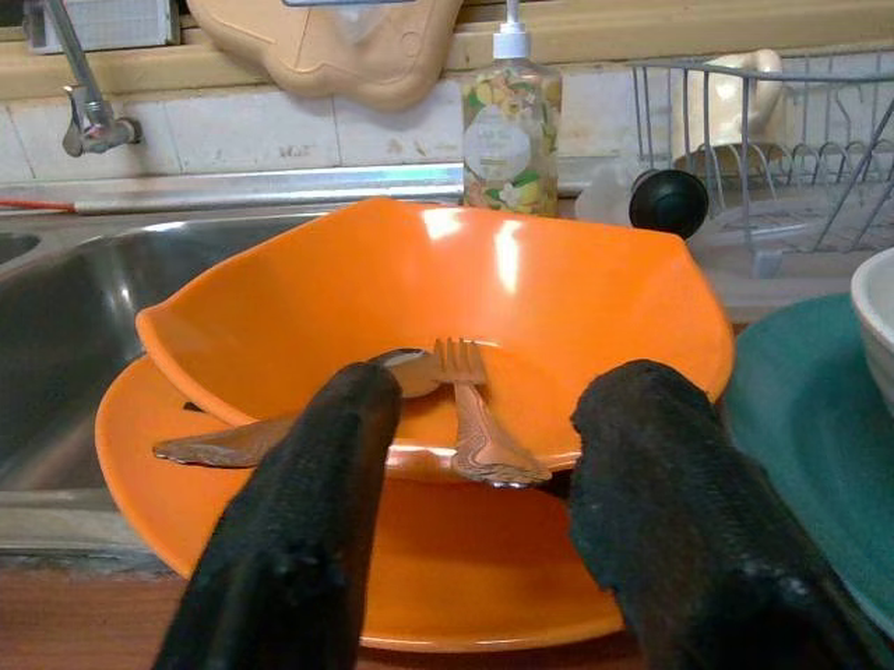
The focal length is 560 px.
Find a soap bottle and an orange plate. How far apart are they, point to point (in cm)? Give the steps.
Soap bottle: pixel (513, 97), depth ≈ 42.8 cm
Orange plate: pixel (573, 299), depth ≈ 25.1 cm
Difference across the image ≈ 16.4 cm
Depth difference = 42.8 − 25.1 = 17.7 cm
Distance = √(difference across the image² + depth difference²) = √(16.4² + 17.7²) = 24.1 cm
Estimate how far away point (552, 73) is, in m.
0.431
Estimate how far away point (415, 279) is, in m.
0.277
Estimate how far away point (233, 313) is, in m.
0.214
